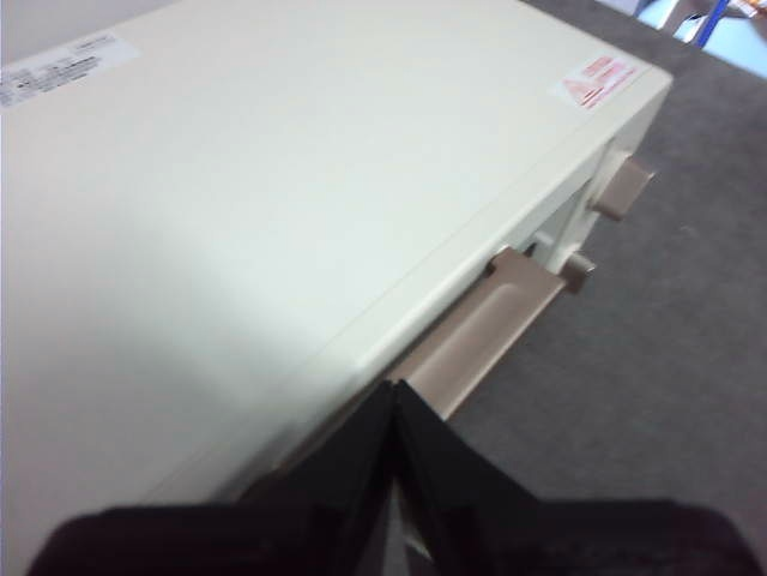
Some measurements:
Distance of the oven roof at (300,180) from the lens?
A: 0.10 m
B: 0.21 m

B

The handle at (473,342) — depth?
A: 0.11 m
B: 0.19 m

B

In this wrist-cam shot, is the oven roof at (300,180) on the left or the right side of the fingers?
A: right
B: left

B

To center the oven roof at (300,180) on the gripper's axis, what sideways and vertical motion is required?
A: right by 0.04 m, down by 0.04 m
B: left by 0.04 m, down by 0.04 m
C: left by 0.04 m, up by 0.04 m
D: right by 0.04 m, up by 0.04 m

C

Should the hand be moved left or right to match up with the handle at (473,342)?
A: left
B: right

B

